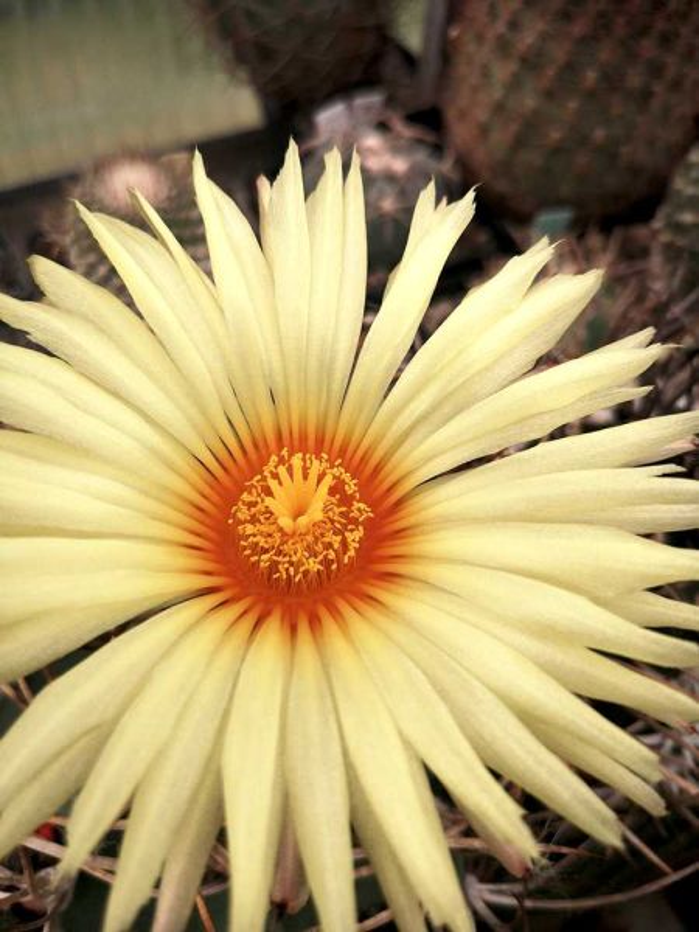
Which is the closer of the two, the orange flower center at pixel (299, 521) or the pale yellow petal at pixel (255, 774)?
pale yellow petal
Tell me: the flower petal at pixel (139, 740) or the red-orange ring at flower center at pixel (297, 530), which is nearer the camera?
flower petal
Can the hand, opened 5.6 cm, get around the red-orange ring at flower center at pixel (297, 530)? (yes/no)
yes
width of the orange flower center at pixel (299, 521)? (Unit: cm) Just the number.
1.5
I need the actual distance from the pale yellow petal at pixel (255, 774) to the orange flower center at pixel (299, 521), not the on-screen one. (Unit: cm) Just the number.
4.4
